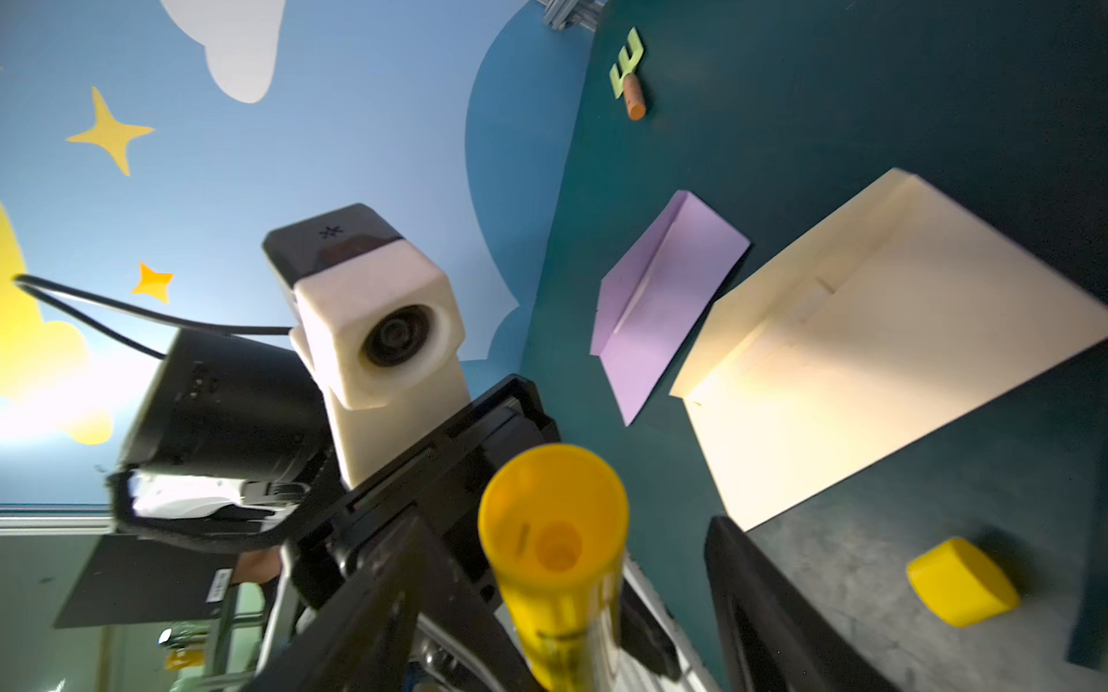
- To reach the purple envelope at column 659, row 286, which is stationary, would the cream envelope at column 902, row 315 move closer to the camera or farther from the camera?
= farther
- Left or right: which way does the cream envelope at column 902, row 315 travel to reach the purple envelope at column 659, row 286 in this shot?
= left
